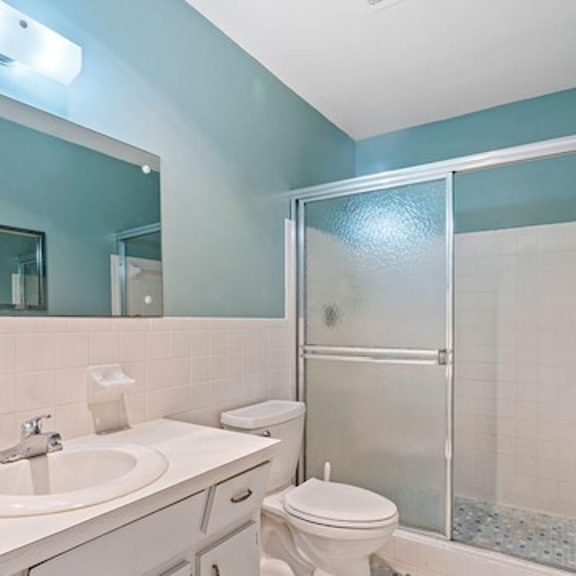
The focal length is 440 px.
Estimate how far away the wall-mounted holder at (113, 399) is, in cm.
146.1
